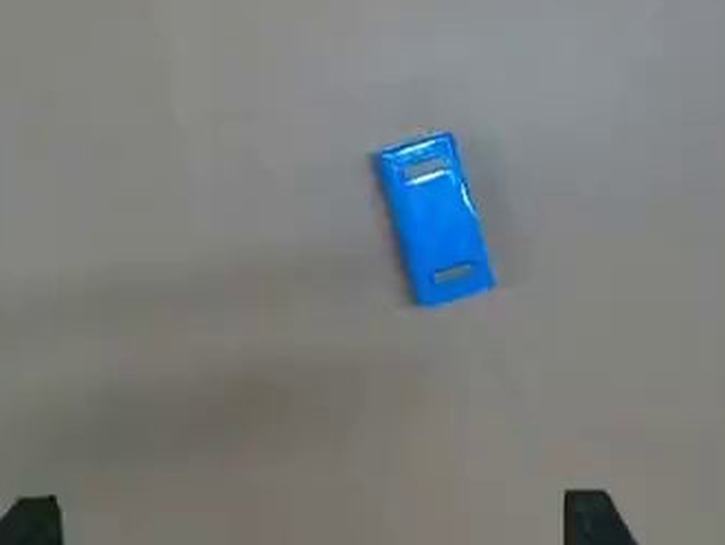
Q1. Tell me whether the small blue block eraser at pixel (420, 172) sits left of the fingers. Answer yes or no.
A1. no

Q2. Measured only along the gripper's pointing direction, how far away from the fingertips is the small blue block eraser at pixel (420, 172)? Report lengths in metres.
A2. 0.410 metres

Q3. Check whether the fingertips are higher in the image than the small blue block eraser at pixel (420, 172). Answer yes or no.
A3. no

